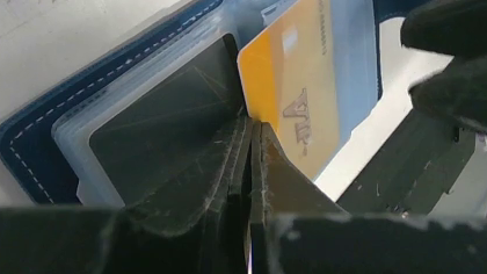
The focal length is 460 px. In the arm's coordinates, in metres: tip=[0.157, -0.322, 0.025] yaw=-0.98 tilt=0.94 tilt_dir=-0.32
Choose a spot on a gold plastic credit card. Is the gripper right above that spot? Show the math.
Gold plastic credit card: at (300, 72)
Going straight down, the gripper lands at: (216, 109)
Error right in the picture ≈ 0.029 m
Error up in the picture ≈ 0.009 m
Picture right, in the arm's axes = (cos(yaw), sin(yaw)) = (cos(-0.98), sin(-0.98)) = (0.557, -0.830)
Picture up, in the arm's axes = (-sin(yaw), cos(yaw)) = (0.830, 0.557)
Move = error right × picture right + error up × picture up = 0.029 × (0.557, -0.830) + 0.009 × (0.830, 0.557) = (0.024, -0.019) m
Target = tip + move = (0.157, -0.322) + (0.024, -0.019) = (0.181, -0.341) m
Distance to move = √(0.024² + (-0.019)²) = 0.031 m
Lined up (within 0.02 m)? 0.031 ≥ 0.02, so no
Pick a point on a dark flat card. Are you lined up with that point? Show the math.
Dark flat card: at (162, 124)
Going straight down, the gripper lands at: (216, 109)
Error right in the picture ≈ -0.028 m
Error up in the picture ≈ 0.008 m (measured in the arm's xy plane; from this camera angle, the point appears below the landing spot)
Picture right, in the arm's axes = (cos(yaw), sin(yaw)) = (cos(-0.98), sin(-0.98)) = (0.557, -0.830)
Picture up, in the arm's axes = (-sin(yaw), cos(yaw)) = (0.830, 0.557)
Move = error right × picture right + error up × picture up = -0.028 × (0.557, -0.830) + 0.008 × (0.830, 0.557) = (-0.009, 0.028) m
Target = tip + move = (0.157, -0.322) + (-0.009, 0.028) = (0.148, -0.294) m
Distance to move = √((-0.009)² + 0.028²) = 0.029 m
Lined up (within 0.02 m)? 0.029 ≥ 0.02, so no
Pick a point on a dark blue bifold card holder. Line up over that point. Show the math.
Dark blue bifold card holder: at (27, 146)
Going straight down, the gripper lands at: (216, 109)
Error right in the picture ≈ -0.063 m
Error up in the picture ≈ 0.012 m (measured in the arm's xy plane; from this camera angle, the point appears below the landing spot)
Picture right, in the arm's axes = (cos(yaw), sin(yaw)) = (cos(-0.98), sin(-0.98)) = (0.557, -0.830)
Picture up, in the arm's axes = (-sin(yaw), cos(yaw)) = (0.830, 0.557)
Move = error right × picture right + error up × picture up = -0.063 × (0.557, -0.830) + 0.012 × (0.830, 0.557) = (-0.025, 0.059) m
Target = tip + move = (0.157, -0.322) + (-0.025, 0.059) = (0.132, -0.263) m
Distance to move = √((-0.025)² + 0.059²) = 0.064 m
Lined up already (within 0.02 m)? 0.064 ≥ 0.02, so no
